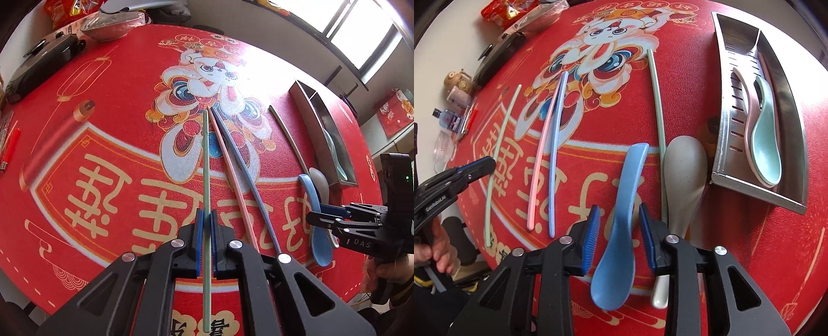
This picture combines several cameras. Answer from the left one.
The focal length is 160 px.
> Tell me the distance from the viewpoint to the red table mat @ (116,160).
approximately 16.4 cm
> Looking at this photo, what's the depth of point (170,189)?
approximately 16.7 cm
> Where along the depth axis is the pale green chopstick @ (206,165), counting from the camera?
approximately 14.7 cm
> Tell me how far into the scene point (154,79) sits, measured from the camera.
approximately 23.2 cm
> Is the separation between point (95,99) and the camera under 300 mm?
yes
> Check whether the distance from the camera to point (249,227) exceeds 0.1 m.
yes
